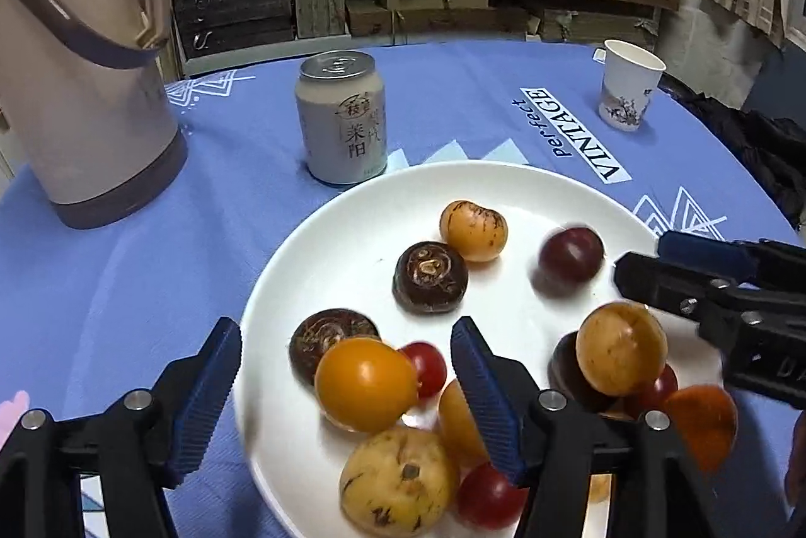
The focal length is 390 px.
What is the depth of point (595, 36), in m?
1.050
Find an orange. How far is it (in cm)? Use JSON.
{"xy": [366, 385], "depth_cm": 13.1}
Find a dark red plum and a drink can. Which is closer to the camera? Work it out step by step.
Dark red plum: pixel (571, 260), depth ≈ 18.2 cm
Drink can: pixel (343, 126), depth ≈ 26.0 cm
Compare the depths: 18.2 < 26.0
Answer: dark red plum
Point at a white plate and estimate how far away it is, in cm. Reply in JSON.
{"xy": [510, 192], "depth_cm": 24.5}
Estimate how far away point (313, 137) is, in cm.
27.5
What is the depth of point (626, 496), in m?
0.050
